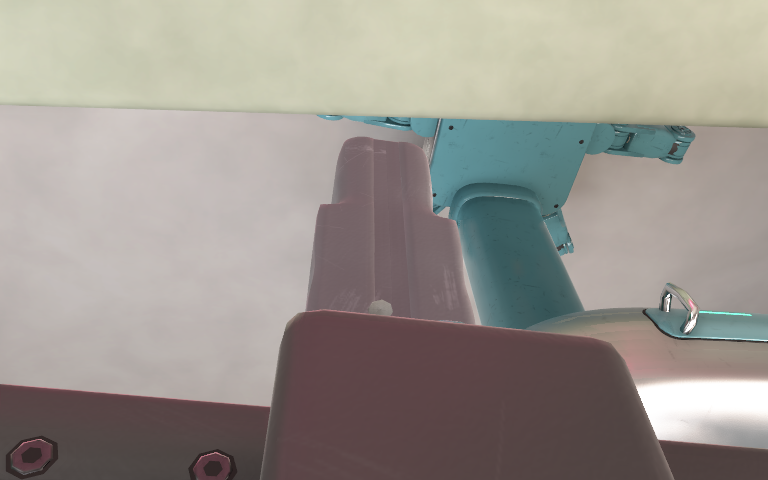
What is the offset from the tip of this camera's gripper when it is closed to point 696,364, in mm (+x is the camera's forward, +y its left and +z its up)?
(276, -213, -97)

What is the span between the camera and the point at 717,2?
56.1 centimetres

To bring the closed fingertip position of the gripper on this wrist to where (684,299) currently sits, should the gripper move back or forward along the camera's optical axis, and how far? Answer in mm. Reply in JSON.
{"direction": "forward", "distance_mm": 293}

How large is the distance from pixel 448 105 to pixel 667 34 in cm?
20.4

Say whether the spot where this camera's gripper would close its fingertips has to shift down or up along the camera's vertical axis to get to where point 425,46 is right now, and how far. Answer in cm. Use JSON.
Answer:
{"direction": "up", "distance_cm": 15.8}

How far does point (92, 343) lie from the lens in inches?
68.20

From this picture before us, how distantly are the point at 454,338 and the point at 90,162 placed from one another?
1.496 m

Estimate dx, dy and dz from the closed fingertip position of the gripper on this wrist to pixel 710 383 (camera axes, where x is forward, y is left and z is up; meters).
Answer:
(0.271, -0.220, -0.109)

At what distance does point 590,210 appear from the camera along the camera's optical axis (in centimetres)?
158.3

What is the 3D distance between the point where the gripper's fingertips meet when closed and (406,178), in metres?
0.023

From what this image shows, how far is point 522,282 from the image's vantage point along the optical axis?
0.980 metres

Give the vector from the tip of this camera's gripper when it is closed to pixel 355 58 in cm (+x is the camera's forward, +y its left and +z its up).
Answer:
(40.9, 2.3, 14.8)

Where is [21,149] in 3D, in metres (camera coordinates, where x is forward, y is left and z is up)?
(1.362, 0.770, 0.192)

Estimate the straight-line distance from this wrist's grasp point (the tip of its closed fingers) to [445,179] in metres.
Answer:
1.027

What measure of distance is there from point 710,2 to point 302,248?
1.158 m

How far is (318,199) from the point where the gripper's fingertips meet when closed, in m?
1.353

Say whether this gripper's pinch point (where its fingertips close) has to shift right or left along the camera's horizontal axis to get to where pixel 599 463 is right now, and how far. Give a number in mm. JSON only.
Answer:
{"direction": "right", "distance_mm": 18}

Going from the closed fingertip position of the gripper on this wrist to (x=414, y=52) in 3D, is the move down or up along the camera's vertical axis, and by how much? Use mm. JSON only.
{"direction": "up", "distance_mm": 153}

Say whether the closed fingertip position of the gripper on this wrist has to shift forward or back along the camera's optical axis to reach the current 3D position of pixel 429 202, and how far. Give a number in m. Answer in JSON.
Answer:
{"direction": "back", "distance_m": 0.026}

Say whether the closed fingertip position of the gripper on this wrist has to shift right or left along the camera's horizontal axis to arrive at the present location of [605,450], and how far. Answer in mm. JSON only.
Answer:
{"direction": "right", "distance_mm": 19}
